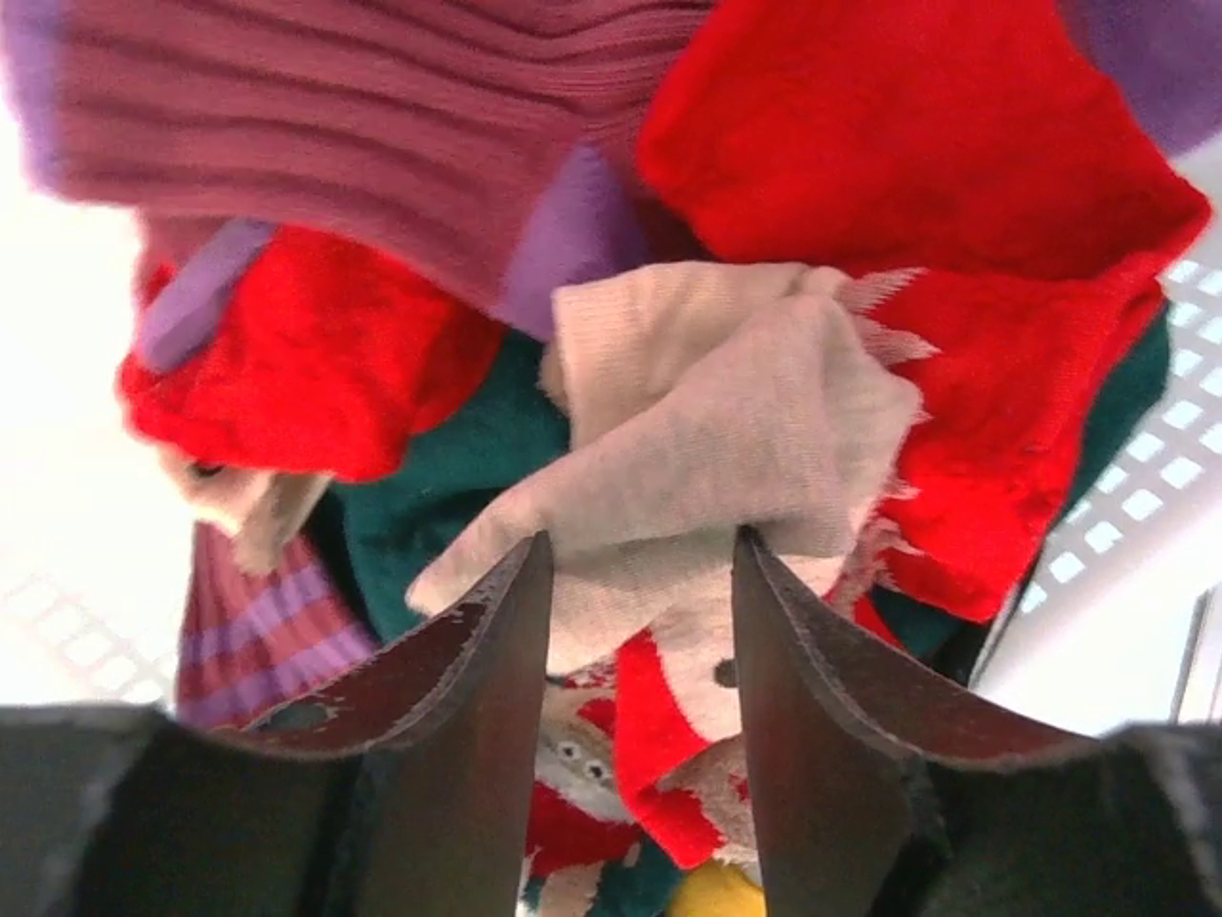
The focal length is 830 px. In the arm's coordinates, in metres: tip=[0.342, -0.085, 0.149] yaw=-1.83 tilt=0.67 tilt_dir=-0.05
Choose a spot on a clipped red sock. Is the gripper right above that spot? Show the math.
Clipped red sock: pixel (948, 157)
Spot straight below the gripper: (641, 548)
Gap right in the image ≈ 0.055 m
Gap up in the image ≈ 0.072 m
Image right, in the arm's axes = (cos(yaw), sin(yaw)) = (cos(-1.83), sin(-1.83)) = (-0.256, -0.967)
Image up, in the arm's axes = (-sin(yaw), cos(yaw)) = (0.967, -0.256)
Move = gap right × image right + gap up × image up = 0.055 × (-0.256, -0.967) + 0.072 × (0.967, -0.256) = (0.056, -0.072) m
Target = tip + move = (0.342, -0.085) + (0.056, -0.072) = (0.398, -0.157) m
Distance to move = √(0.056² + (-0.072)²) = 0.091 m
Lined up (within 0.02 m)? 0.091 ≥ 0.02, so no
